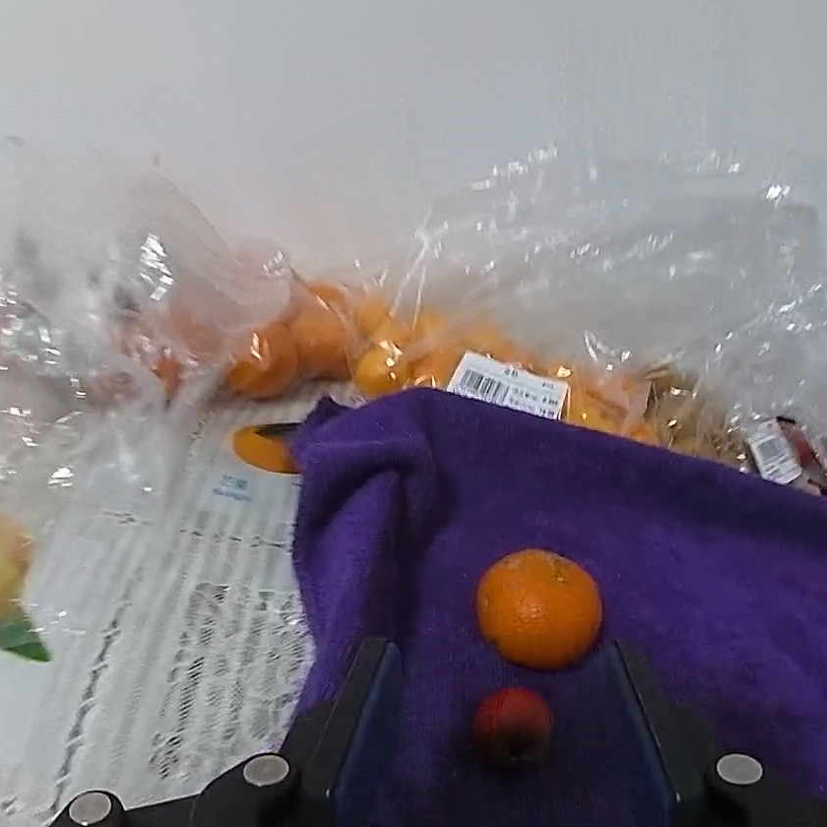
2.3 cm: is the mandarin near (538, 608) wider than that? yes
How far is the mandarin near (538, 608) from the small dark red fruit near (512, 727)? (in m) They're about 0.041 m apart.
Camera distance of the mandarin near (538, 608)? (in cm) 18.7 cm, roughly.
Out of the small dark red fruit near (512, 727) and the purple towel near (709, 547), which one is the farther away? The purple towel is deeper.
